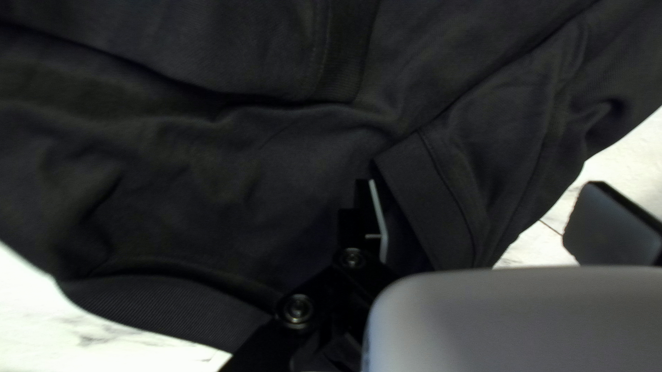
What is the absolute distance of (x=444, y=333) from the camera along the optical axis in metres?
0.065

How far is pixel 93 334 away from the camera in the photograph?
0.694 ft

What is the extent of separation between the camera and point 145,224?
0.165 meters

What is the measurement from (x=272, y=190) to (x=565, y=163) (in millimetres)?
173

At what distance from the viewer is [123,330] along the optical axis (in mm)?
217

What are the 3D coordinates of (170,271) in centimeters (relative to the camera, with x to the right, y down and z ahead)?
(-7.6, 4.2, 18.3)

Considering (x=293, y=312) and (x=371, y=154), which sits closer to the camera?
(x=293, y=312)

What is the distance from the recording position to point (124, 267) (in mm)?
169

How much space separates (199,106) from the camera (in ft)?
0.500

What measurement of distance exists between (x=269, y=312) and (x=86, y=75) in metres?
0.152

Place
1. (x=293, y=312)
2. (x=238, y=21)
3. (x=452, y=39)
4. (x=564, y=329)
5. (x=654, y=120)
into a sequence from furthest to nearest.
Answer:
1. (x=654, y=120)
2. (x=452, y=39)
3. (x=238, y=21)
4. (x=293, y=312)
5. (x=564, y=329)

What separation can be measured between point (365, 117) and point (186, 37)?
0.285 feet

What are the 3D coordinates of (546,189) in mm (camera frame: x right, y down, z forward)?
(138, 2, 225)

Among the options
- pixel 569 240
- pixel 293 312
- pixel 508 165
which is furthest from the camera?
pixel 508 165

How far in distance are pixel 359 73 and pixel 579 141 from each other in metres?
0.137

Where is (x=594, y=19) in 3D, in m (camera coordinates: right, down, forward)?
(0.135, -0.083, 0.181)

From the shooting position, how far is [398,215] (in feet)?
0.661

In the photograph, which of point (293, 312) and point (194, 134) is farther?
point (194, 134)

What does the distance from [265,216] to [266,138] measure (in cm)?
3.9

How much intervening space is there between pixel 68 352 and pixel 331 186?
183 mm

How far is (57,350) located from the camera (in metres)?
0.210

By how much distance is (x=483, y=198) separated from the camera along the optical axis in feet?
0.703

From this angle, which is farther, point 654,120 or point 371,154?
point 654,120
